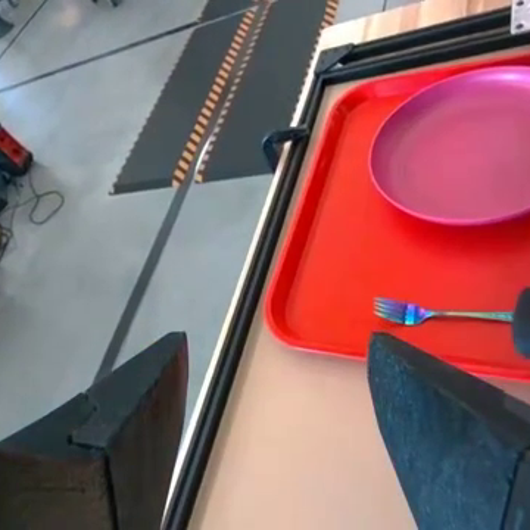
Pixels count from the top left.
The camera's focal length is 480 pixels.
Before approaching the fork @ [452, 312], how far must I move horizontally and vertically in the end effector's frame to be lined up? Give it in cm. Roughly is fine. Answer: Shift 22 cm to the right and 16 cm down.
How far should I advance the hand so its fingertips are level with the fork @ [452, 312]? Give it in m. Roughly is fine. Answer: About 0.36 m along the axis.
